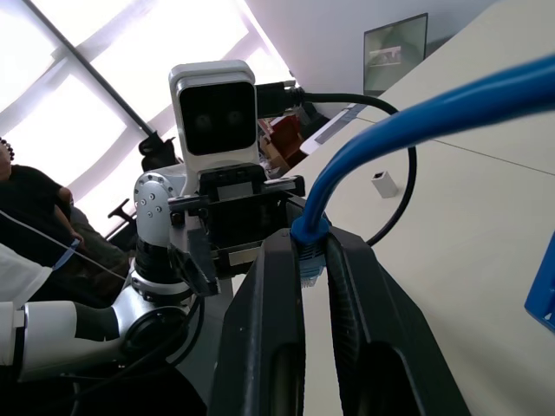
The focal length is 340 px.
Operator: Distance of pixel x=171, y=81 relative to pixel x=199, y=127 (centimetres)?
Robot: about 2.7 cm
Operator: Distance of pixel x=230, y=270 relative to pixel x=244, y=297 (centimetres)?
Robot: about 12.1 cm
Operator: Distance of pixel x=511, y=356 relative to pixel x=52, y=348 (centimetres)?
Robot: about 37.7 cm
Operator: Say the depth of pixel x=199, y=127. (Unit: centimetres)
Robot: about 18.2 cm
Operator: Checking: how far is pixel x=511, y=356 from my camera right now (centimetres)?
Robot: about 24.3 cm
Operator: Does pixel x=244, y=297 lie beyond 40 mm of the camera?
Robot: yes
